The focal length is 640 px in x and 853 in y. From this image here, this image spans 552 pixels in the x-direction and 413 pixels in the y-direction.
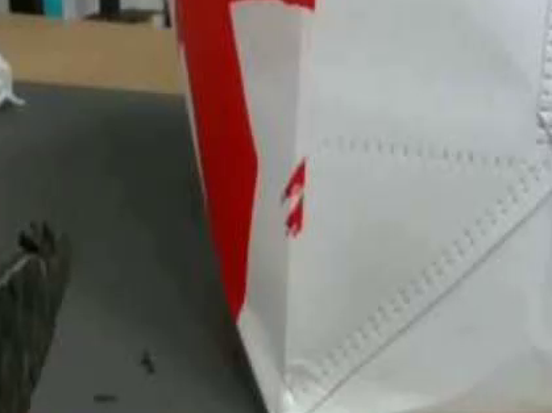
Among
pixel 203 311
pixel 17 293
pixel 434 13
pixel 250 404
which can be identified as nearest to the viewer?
pixel 17 293

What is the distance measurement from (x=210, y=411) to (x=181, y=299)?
0.249ft

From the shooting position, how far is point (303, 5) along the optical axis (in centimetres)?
24.0

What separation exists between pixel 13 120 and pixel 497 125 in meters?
0.431

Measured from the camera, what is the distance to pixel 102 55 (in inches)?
29.54

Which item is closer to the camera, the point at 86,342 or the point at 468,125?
the point at 468,125

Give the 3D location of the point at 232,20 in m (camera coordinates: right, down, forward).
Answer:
(-0.017, -0.056, 0.260)

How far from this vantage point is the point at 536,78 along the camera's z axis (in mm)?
242

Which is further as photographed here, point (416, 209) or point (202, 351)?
point (202, 351)

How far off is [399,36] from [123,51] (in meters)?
0.582

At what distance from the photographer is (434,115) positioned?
0.244 metres

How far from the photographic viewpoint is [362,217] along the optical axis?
0.826 ft

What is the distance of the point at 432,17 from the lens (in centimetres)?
23.8

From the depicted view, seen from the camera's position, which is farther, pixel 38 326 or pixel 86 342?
pixel 86 342

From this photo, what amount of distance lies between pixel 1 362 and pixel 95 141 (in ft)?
1.430

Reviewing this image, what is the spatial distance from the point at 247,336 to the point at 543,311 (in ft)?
0.413

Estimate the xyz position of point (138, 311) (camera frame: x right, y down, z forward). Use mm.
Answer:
(-72, 42, 339)

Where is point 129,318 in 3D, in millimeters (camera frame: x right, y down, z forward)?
(-76, 44, 334)

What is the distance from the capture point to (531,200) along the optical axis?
25.0cm

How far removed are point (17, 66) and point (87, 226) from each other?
0.346 metres

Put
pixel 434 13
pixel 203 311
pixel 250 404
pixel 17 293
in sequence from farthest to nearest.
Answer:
pixel 203 311, pixel 250 404, pixel 434 13, pixel 17 293

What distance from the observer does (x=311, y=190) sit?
0.251m

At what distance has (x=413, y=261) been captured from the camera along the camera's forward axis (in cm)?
25.4
